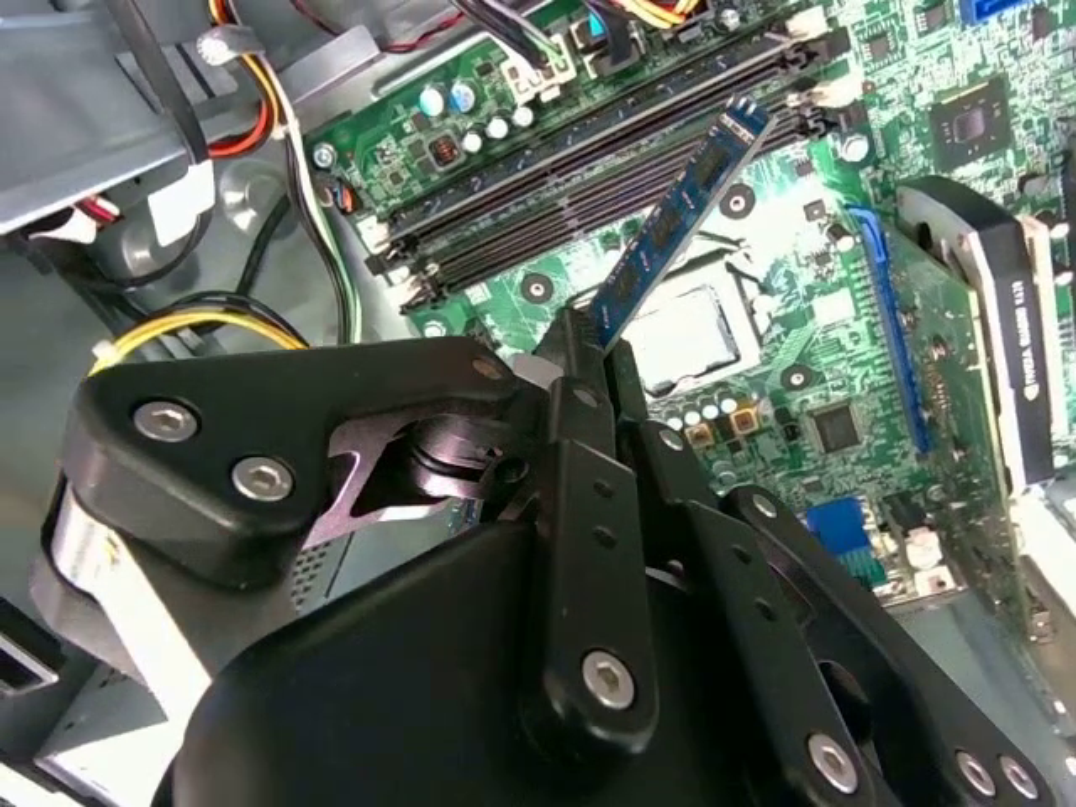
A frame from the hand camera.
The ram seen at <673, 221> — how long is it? 5.9 centimeters
